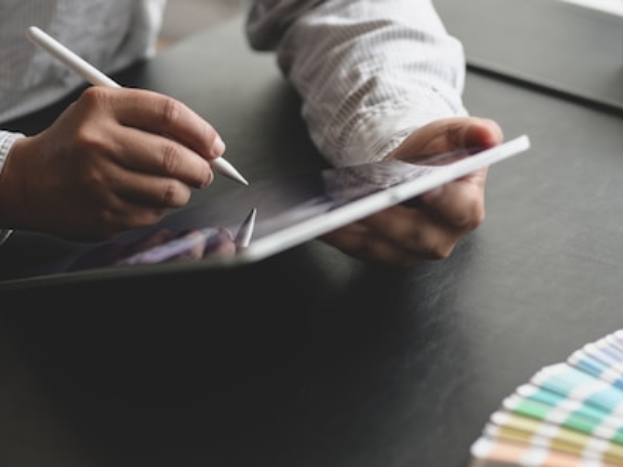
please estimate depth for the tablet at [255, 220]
94.7 cm.
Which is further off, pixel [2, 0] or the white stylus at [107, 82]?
Pixel [2, 0].
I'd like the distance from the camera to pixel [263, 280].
103.1 cm.
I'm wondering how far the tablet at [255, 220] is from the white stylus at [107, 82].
17.6 cm.
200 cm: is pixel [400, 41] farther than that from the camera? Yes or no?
No.
